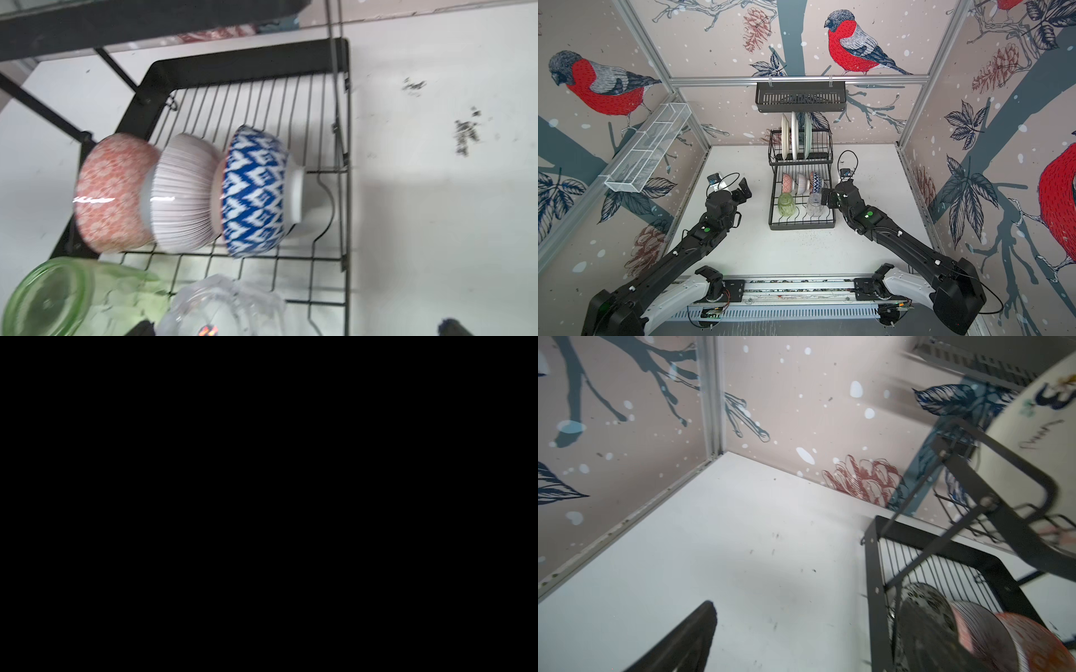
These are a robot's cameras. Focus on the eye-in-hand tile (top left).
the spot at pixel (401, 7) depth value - 45.4 cm
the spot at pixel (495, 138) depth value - 28.9 cm
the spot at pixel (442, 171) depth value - 29.0 cm
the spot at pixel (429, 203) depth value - 27.8 cm
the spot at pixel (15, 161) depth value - 52.7 cm
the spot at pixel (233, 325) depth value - 17.6 cm
